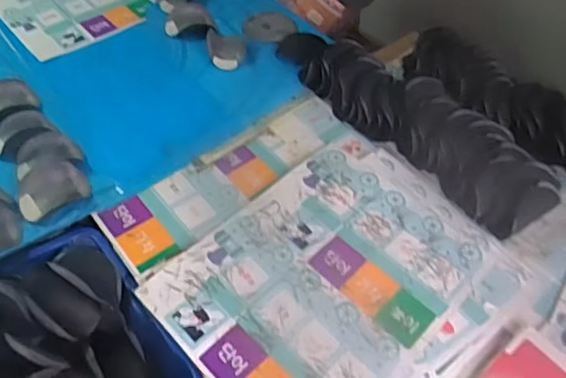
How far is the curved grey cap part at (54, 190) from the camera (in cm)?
108.3
